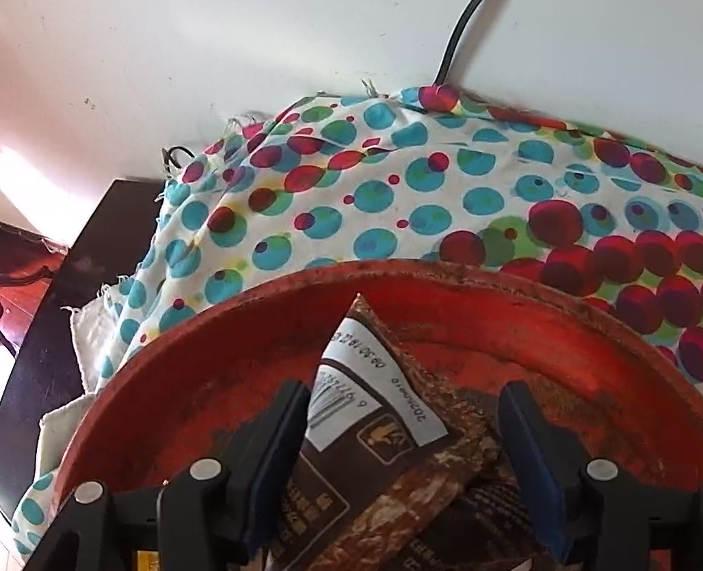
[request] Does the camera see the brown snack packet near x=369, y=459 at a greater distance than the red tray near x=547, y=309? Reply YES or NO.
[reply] NO.
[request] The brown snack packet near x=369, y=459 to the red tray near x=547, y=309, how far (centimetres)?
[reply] 11.3 centimetres.
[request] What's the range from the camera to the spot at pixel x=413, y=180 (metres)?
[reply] 0.261 metres.
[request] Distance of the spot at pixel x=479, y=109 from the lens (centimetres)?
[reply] 27.5 centimetres.
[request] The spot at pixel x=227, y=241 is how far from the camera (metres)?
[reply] 0.258 metres.
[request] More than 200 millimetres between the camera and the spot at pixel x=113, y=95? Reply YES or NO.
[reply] YES.
